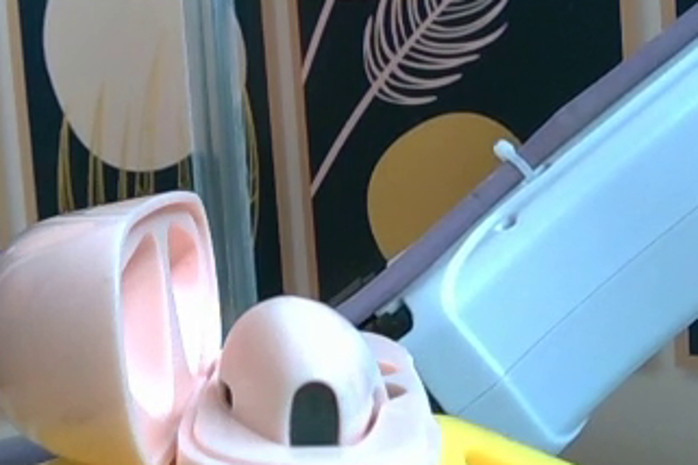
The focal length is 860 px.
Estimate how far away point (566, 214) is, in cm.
21.3
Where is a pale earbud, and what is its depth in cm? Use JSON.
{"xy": [298, 379], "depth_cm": 6.2}
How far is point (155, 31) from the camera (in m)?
0.859
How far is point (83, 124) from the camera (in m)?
0.777
